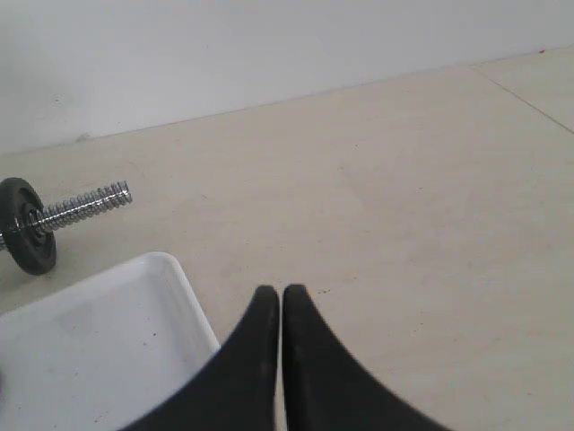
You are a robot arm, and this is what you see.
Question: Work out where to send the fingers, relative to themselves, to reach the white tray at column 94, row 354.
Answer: Left 0.142 meters, down 0.159 meters, forward 0.176 meters

